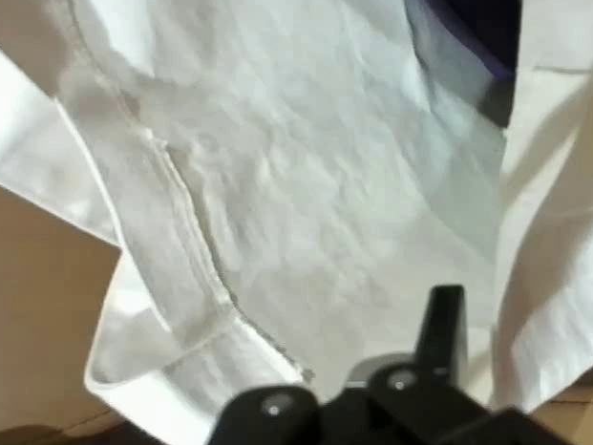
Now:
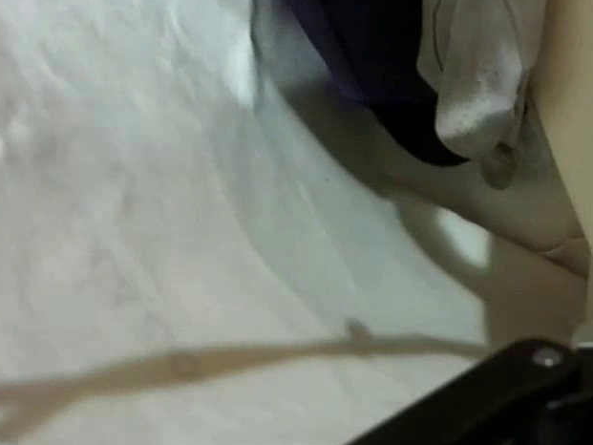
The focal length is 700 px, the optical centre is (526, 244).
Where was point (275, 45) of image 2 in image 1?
[438, 57]
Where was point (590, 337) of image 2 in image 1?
on the gripper
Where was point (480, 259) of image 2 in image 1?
out of view
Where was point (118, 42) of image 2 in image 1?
[327, 82]
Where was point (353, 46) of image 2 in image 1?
[487, 36]
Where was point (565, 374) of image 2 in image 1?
on the gripper
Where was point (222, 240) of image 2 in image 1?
[428, 206]
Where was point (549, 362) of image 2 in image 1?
on the gripper
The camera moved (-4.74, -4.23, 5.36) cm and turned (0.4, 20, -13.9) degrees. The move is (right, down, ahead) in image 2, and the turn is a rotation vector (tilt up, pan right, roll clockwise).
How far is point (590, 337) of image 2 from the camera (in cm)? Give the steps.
Same point in image 1: it moves with the camera, so can't triangulate
Depth ≈ 13.6 cm
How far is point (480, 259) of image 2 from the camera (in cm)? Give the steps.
Same point in image 1: out of view, so can't triangulate
Depth ≈ 38.7 cm
